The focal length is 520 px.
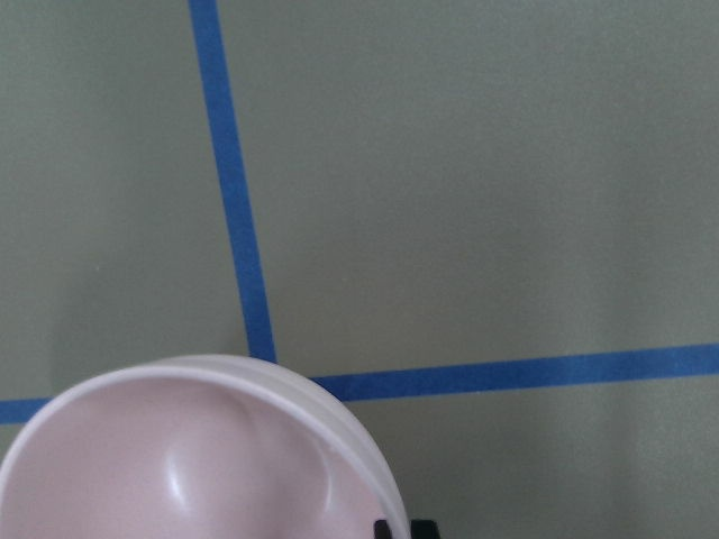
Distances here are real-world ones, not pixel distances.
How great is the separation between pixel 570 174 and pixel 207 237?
128mm

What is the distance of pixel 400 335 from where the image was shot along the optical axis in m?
0.184

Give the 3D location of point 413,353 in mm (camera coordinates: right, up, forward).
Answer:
(19, -30, 184)

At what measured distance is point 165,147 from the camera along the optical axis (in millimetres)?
188

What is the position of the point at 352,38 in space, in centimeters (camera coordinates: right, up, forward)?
(-0.3, 7.7, 17.4)

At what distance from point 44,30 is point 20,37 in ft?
0.034

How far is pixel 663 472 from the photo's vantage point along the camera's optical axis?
0.176 m

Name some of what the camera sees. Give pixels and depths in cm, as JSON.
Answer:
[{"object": "bowl", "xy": [169, 460], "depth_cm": 18.8}]

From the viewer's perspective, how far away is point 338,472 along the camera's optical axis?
187 millimetres

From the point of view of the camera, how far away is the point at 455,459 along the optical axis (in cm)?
18.6

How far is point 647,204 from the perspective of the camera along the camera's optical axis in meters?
0.166

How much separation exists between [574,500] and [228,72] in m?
0.193

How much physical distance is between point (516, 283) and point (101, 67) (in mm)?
167

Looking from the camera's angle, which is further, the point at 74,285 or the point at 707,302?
the point at 74,285

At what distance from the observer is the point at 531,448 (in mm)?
181

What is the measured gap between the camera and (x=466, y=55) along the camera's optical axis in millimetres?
169

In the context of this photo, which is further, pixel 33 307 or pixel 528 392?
pixel 33 307

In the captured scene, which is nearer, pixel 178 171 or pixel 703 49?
pixel 703 49
